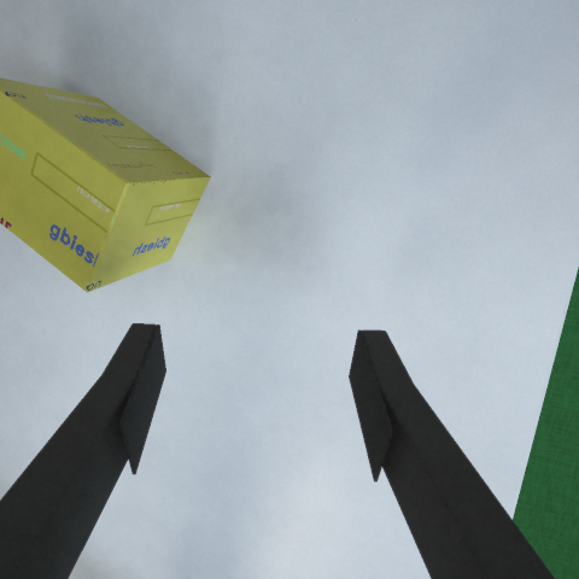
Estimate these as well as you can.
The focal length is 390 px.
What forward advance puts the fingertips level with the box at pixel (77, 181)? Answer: 4.1 cm
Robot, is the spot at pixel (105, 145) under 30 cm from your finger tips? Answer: yes
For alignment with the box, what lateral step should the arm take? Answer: left 7.0 cm
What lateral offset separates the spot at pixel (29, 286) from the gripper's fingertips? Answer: left 16.0 cm
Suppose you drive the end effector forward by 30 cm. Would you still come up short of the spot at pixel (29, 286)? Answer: no
